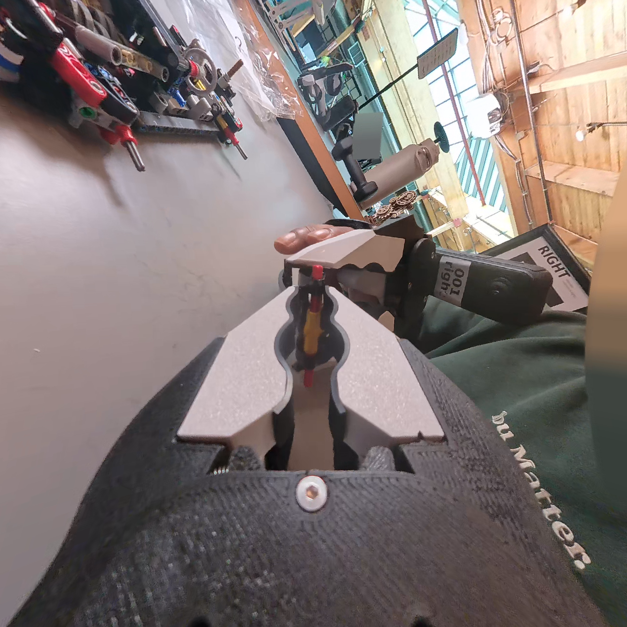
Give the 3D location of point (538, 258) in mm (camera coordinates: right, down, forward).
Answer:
(565, -137, 659)

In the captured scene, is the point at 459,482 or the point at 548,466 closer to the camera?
the point at 459,482

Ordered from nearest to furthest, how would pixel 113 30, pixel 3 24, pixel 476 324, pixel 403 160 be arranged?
pixel 3 24, pixel 113 30, pixel 476 324, pixel 403 160

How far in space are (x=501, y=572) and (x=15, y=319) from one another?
13.8 cm

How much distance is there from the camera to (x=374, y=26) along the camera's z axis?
4.526m

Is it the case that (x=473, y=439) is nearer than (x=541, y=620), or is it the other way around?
(x=541, y=620)

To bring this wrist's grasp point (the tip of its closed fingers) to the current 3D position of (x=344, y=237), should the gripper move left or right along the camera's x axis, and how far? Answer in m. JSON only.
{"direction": "right", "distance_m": 0.019}

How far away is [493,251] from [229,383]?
0.829m

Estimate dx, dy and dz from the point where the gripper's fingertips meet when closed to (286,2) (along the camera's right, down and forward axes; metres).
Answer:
(-0.088, -1.010, 0.713)

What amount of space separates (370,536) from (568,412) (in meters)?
0.299

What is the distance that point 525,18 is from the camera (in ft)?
11.023

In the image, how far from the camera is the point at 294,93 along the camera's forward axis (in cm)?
52.3

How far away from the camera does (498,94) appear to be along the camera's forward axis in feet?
11.852

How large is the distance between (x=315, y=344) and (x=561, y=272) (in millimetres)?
780

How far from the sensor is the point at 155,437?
0.208ft

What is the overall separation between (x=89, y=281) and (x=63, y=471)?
0.070m

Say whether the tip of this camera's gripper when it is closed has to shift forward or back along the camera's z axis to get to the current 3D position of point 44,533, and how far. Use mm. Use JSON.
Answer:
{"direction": "back", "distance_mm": 81}

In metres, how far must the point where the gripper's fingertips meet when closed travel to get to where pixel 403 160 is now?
0.733

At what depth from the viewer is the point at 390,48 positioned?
4.527m

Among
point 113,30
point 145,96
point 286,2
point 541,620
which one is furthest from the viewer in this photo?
point 286,2

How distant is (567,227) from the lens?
423.3 centimetres

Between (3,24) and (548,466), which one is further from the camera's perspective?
(548,466)

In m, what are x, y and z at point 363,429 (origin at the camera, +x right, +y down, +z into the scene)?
(0.013, 0.030, 0.067)

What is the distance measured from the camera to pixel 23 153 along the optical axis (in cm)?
10.8

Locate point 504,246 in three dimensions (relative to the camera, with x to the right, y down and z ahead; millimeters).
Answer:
(510, -179, 701)

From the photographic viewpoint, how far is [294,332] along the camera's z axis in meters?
0.108

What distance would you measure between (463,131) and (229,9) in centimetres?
608.3
